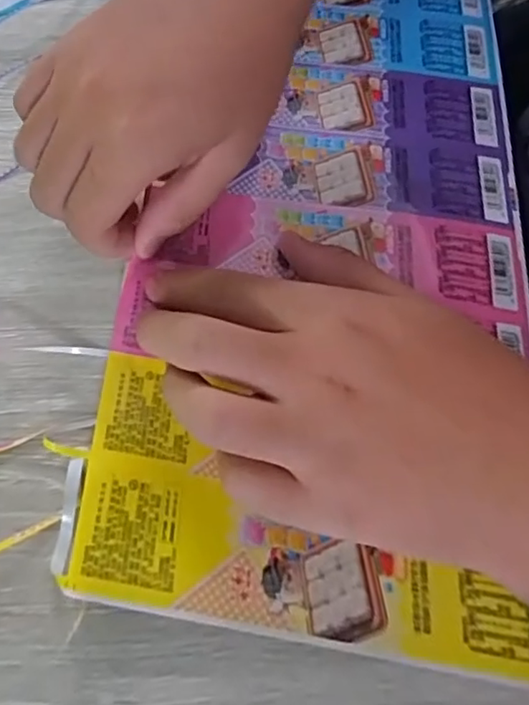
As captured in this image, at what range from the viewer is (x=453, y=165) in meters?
0.274

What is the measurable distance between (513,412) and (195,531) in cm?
11.6

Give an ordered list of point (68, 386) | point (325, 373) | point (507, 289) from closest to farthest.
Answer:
point (325, 373) → point (68, 386) → point (507, 289)

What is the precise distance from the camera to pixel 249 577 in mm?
235

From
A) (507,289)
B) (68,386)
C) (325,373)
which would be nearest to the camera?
(325,373)

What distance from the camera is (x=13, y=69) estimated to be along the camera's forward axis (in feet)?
0.806

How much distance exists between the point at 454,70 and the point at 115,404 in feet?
0.772

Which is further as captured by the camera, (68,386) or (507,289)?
(507,289)

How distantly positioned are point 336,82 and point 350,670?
0.239 meters

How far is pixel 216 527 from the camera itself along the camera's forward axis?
23.5 centimetres

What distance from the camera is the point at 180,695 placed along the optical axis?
0.234 metres

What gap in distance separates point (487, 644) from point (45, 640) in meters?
0.152

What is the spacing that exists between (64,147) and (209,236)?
0.084 m

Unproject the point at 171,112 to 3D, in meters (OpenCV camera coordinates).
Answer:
(-0.031, -0.082, 0.171)

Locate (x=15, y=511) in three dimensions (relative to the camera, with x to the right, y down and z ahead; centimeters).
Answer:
(-9.9, 5.6, 23.0)

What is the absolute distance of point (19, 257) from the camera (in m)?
0.239

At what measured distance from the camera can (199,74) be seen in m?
0.173

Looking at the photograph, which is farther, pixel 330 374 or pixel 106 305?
pixel 106 305

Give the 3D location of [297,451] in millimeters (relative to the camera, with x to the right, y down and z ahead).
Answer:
(7, 25, 206)

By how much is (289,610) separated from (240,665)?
26 millimetres

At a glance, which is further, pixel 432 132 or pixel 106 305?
pixel 432 132

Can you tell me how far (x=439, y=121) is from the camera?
0.276 m

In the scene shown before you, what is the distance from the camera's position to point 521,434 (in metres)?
0.209
